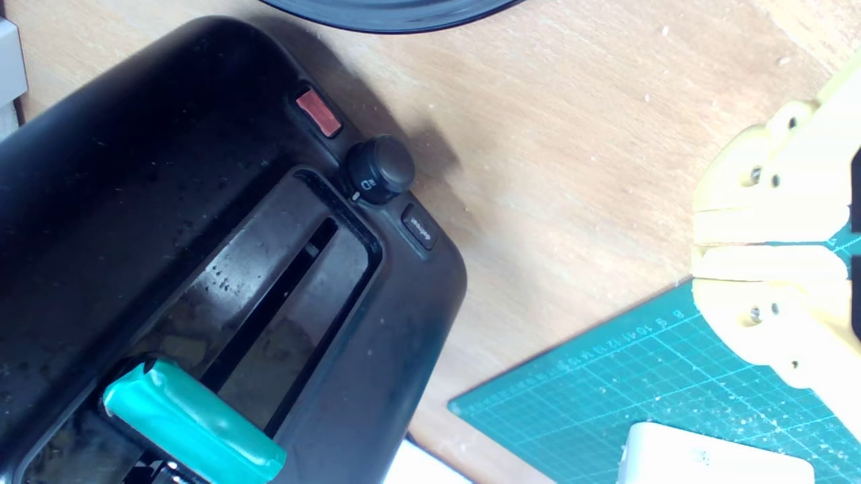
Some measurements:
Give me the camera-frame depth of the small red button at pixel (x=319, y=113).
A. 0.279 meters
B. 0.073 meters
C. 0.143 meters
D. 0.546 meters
A. 0.279 meters
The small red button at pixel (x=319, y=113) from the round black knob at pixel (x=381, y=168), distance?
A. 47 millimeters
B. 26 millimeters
A. 47 millimeters
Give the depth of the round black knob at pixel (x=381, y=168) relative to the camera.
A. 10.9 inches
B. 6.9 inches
A. 10.9 inches
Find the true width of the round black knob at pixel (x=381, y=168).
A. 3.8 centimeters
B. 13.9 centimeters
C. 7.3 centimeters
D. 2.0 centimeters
A. 3.8 centimeters
